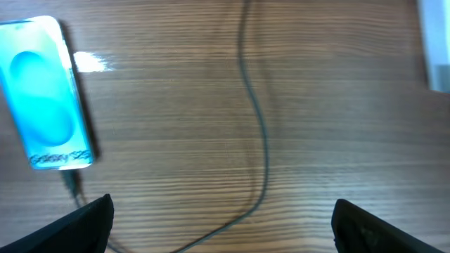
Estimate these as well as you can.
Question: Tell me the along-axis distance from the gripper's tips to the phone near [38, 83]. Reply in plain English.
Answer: To be level with the phone near [38, 83], the gripper must still advance 14cm.

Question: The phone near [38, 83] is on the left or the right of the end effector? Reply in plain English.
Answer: To line up with the phone near [38, 83], the gripper must shift left.

